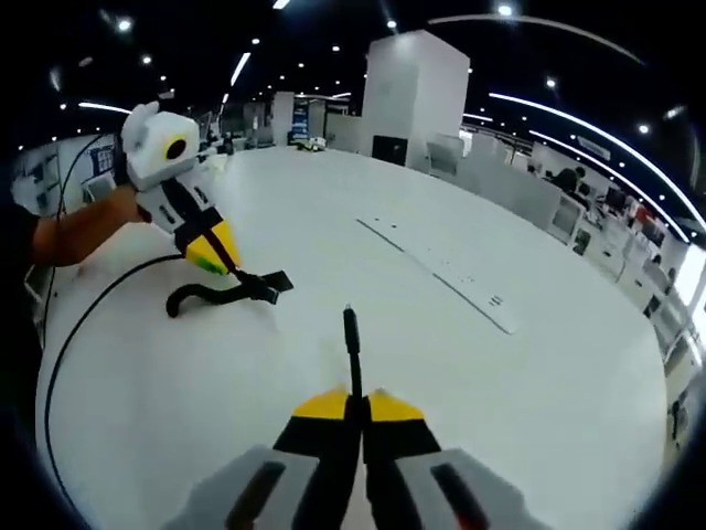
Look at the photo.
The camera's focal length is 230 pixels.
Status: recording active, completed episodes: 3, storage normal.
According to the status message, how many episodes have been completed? The status message reports that 3 episodes have been completed.
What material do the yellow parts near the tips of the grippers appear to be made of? The yellow parts appear to be made of plastic.
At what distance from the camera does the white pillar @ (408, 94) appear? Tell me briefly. The white pillar @ (408, 94) is at a depth of 81.3 inches.
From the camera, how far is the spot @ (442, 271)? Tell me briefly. The spot @ (442, 271) appears at a camera distance of 11.3 inches.
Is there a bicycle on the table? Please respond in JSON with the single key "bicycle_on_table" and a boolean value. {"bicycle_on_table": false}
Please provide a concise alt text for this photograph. A wide-angle view of a gripper above a white table in an office, with a second gripper held by a person on the left.
